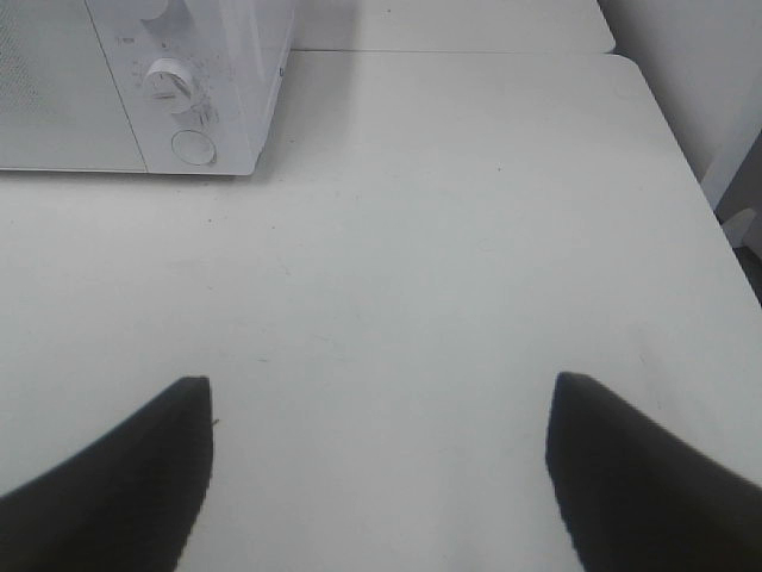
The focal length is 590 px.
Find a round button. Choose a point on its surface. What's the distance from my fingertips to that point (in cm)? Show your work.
Where the fingertips would meet: pixel (381, 418), depth ≈ 12.0 cm
Round button: pixel (194, 148), depth ≈ 50.3 cm
Forward = object depth - fingertip depth = 50.3 - 12.0 = 38.3 cm
Right of the fingertips ≈ -15.7 cm
Down from the fingertips ≈ -12.8 cm
Distance = sqrt(forward^2 + right^2 + down^2) = sqrt(38.3^2 + (-15.7)^2 + (-12.8)^2) = 43.3 cm
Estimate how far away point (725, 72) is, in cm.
54.6
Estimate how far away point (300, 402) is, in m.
0.394
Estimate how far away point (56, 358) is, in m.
0.419
